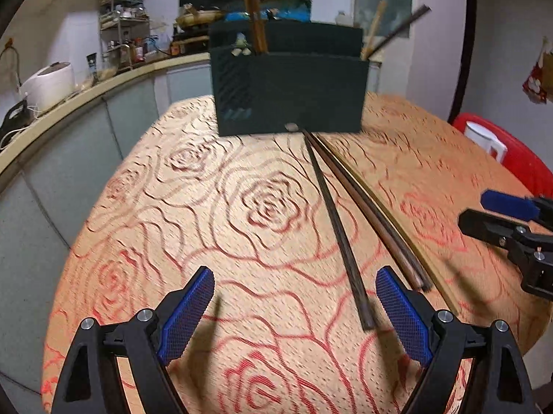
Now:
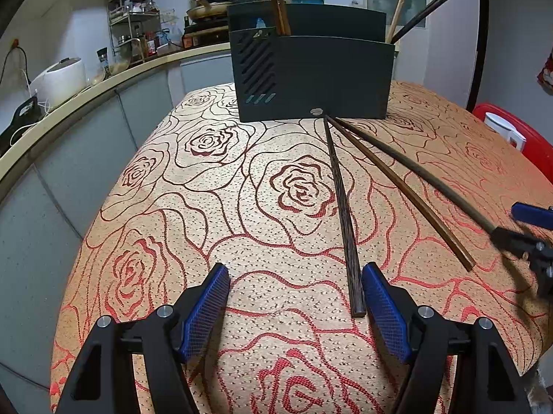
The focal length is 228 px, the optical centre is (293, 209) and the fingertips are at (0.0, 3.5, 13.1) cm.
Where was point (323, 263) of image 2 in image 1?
[285, 275]
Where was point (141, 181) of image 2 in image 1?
[125, 194]
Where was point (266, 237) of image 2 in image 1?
[235, 251]
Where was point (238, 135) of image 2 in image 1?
[216, 150]
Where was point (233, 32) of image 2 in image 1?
[213, 50]
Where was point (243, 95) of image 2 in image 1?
[220, 112]
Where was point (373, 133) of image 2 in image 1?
[345, 148]
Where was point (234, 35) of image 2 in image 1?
[214, 53]
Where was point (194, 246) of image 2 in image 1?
[170, 258]
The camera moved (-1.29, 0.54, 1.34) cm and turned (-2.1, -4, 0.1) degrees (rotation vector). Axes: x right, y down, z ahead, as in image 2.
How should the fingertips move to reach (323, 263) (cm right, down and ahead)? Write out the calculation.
In image 1: (285, 275)
Lens distortion: small
With the camera's turn undone = (285, 275) rotated by (2.1, 4, -0.1) degrees = (301, 266)
Shift in x = 301 - 323 = -22 px
Pixels from centre = 301 - 293 = 8 px
Depth = (focal length · move right - pixels from centre · move ahead) / shift = (228 · (-1.29) - 8 · 1.34) / (-22) = (-294.12 - 10.72) / (-22) = -304.84 / (-22) = 13.9 cm
Right of the camera = (x - centre x) · depth / focal length = (323 - 293) · 13.9 / 228 = 1.8 cm
Down from the camera = (y - centre y) · depth / focal length = (263 - 209) · 13.9 / 228 = 3.3 cm
From the fingertips = (right, down, depth) - fingertips = (1.8, 3.3, 13.9) - (0.0, 3.5, 13.1) = (1.8, -0.2, 0.8) cm
Would the fingertips close on that exact spot? maybe
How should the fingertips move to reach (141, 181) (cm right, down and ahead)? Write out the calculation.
In image 1: (125, 194)
Lens distortion: too large to triangulate
Depth ≈ 19.8 cm
Right of the camera ≈ -15.7 cm
Down from the camera ≈ -2.9 cm
From the fingertips = (right, down, depth) - fingertips = (-15.7, -2.9, 19.8) - (0.0, 3.5, 13.1) = (-15.7, -6.4, 6.7) cm
Would the fingertips close on that exact spot? no
